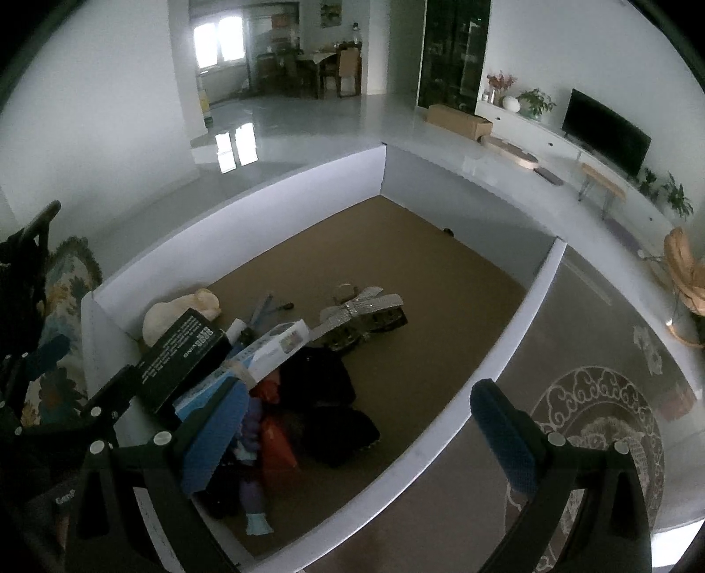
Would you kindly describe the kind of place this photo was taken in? It looks like the inside of a home, with a living area and a dining area in the background.
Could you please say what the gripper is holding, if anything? Nothing; its jaws are open.
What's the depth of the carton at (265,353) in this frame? 20.8 cm
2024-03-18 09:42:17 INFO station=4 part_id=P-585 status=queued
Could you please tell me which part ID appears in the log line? The part ID in the log line is P-585.
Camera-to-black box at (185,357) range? 20.0 cm
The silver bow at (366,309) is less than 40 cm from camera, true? Yes
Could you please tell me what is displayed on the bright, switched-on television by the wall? Nothing; the television screen is dark.
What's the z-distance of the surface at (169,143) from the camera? 127.0 cm
